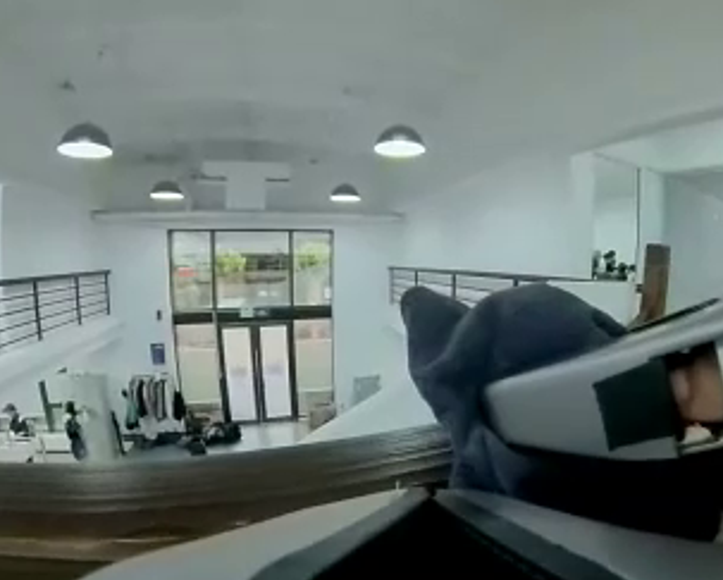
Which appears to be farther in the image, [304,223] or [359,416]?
[304,223]

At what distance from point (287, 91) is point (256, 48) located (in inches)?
33.65

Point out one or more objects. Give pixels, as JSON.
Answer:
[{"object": "handrail", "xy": [13, 514]}, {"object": "cloth", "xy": [502, 361]}]

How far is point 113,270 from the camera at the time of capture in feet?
21.982

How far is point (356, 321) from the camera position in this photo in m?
8.135

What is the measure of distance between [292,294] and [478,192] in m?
4.716

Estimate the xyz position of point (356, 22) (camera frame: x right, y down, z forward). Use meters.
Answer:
(-0.124, -2.549, 3.091)

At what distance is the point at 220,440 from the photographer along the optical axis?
7.188 m

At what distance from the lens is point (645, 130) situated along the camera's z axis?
1.992 m

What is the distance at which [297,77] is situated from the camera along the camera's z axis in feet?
13.252

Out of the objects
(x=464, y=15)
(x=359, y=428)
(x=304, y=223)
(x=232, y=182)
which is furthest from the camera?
(x=304, y=223)

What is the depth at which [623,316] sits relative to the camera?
6.759 ft

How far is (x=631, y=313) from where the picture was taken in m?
2.083

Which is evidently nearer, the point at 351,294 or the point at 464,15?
the point at 464,15

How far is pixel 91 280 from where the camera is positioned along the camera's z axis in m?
6.085

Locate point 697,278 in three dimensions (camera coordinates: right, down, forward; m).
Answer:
(3.777, -0.214, 3.058)

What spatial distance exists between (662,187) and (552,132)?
204.3 centimetres

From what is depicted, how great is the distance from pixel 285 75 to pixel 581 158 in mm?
3394
